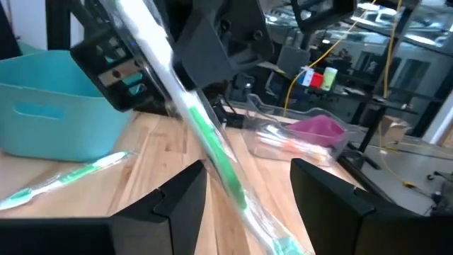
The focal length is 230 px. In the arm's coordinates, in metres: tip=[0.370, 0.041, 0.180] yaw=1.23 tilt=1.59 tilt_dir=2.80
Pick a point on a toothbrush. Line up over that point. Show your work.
Toothbrush: pixel (213, 151)
Going straight down, the gripper lands at: (246, 191)
Offset right in the image ~ -0.020 m
Offset up in the image ~ -0.009 m, ignoring height (the point only appears above the landing spot because of the viewpoint)
Image right, in the arm's axes = (cos(yaw), sin(yaw)) = (cos(1.23), sin(1.23)) = (0.334, 0.942)
Image up, in the arm's axes = (-sin(yaw), cos(yaw)) = (-0.942, 0.334)
Move = offset right * image right + offset up * image up = -0.020 * (0.334, 0.942) + (-0.009) * (-0.942, 0.334) = (0.002, -0.022) m
Target = tip + move = (0.370, 0.041) + (0.002, -0.022) = (0.372, 0.019) m
Distance to move = sqrt(0.002**2 + (-0.022)**2) = 0.022 m
Lined up before moving (within 0.02 m)? 0.022 >= 0.02, so no
